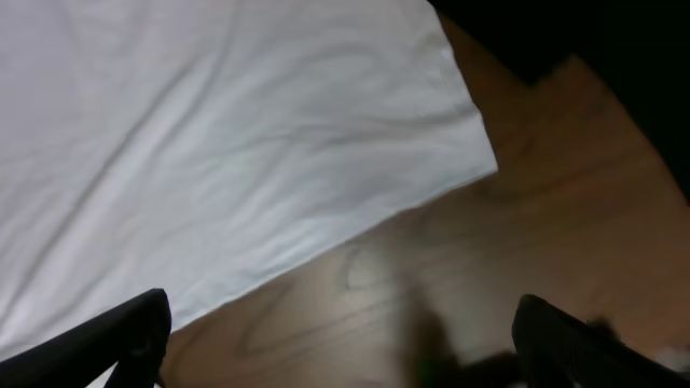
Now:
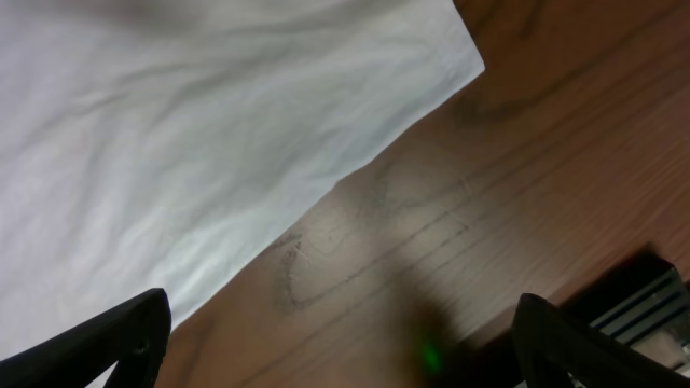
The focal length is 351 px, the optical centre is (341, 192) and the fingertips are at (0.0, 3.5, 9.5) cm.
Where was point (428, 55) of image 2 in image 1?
[464, 153]
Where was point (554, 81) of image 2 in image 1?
[541, 185]
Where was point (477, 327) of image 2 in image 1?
[466, 347]
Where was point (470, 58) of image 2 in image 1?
[488, 160]
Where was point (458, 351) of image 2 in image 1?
[449, 363]
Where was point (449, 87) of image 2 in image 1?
[473, 173]
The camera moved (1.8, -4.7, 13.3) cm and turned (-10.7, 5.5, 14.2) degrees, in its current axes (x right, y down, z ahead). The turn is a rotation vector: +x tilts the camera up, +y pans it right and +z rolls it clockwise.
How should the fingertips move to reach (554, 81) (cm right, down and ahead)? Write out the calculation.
Match in image 1: (541, 185)
Lens distortion: small
Corrected for the turn = (541, 185) rotated by (10.7, -5.5, -14.2) degrees = (489, 76)
Parallax in x = 489 − 554 = -65 px
Pixels from centre = 489 − 341 = 148 px
Depth = (focal length × move right − pixels from centre × move ahead) ÷ parallax = (351 × 1.8 − 148 × 13.3) ÷ (-65) = (631.8 − 1968.4) ÷ (-65) = -1336.6 ÷ (-65) = 20.6 cm
Right of the camera = (x − centre x) × depth ÷ focal length = (554 − 341) × 20.6 ÷ 351 = 12.5 cm
Down from the camera = (y − centre y) × depth ÷ focal length = (81 − 192) × 20.6 ÷ 351 = -6.5 cm
Offset = (right, down, depth) − fingertips = (12.5, -6.5, 20.6) − (0.0, 3.5, 9.5) = (12.5, -10.0, 11.1) cm
If I closed now, would that point be between the fingertips? no
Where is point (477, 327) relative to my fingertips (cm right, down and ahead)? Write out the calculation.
Match in image 1: (466, 347)
Lens distortion: small
Corrected for the turn = (466, 347) rotated by (10.7, -5.5, -14.2) degrees = (447, 243)
Parallax in y = 243 − 327 = -84 px
Pixels from centre = 243 − 192 = 51 px
Depth = (focal length × move down − pixels from centre × move ahead) ÷ parallax = (351 × (-4.7) − 51 × 13.3) ÷ (-84) = (-1649.7 − 678.3) ÷ (-84) = -2328 ÷ (-84) = 27.7 cm
Right of the camera = (x − centre x) × depth ÷ focal length = (477 − 341) × 27.7 ÷ 351 = 10.7 cm
Down from the camera = (y − centre y) × depth ÷ focal length = (327 − 192) × 27.7 ÷ 351 = 10.7 cm
Offset = (right, down, depth) − fingertips = (10.7, 10.7, 27.7) − (0.0, 3.5, 9.5) = (10.7, 7.2, 18.2) cm
If I closed now, would that point be between the fingertips? no
